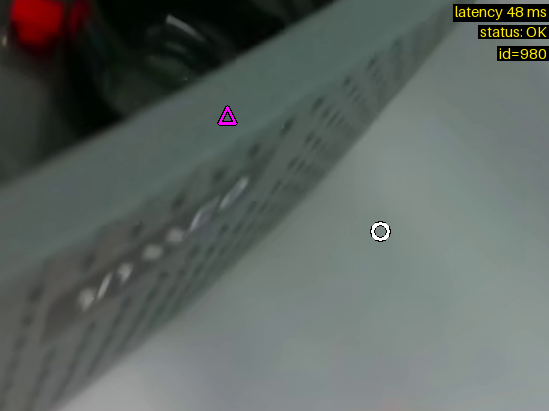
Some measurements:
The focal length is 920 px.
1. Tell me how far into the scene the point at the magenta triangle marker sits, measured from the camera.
13.0 centimeters
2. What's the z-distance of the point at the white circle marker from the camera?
33.1 centimeters
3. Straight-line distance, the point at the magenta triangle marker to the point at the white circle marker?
20.6 centimeters
